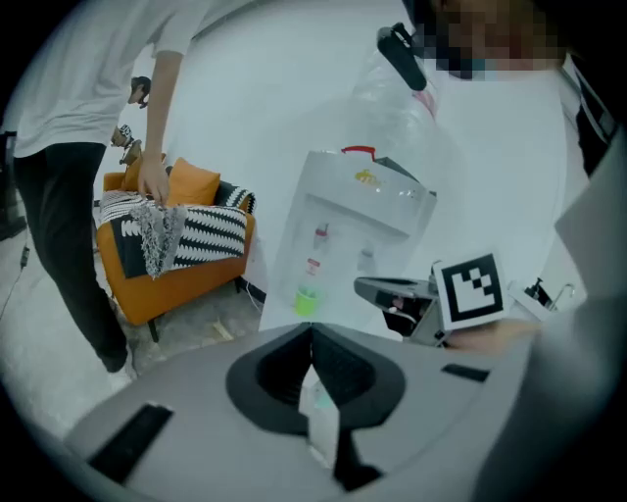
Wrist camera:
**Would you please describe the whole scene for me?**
This is a wide, round-edged view of a room with pale walls, with a gripper in the foreground. A white water dispenser stands near the middle with a bright green cup at it, and a person in a white top and dark trousers stands on the left beside upholstered seating. Another gripper-like device with a printed marker is on the right.

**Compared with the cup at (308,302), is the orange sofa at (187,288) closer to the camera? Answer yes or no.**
no

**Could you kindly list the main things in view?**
In view are a water dispenser with a large clear bottle, a green cup, a sofa with a cushion and patterned throw, a standing person, and gripper devices.

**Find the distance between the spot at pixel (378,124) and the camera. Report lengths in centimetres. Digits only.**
26

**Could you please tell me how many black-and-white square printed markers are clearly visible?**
Just one.

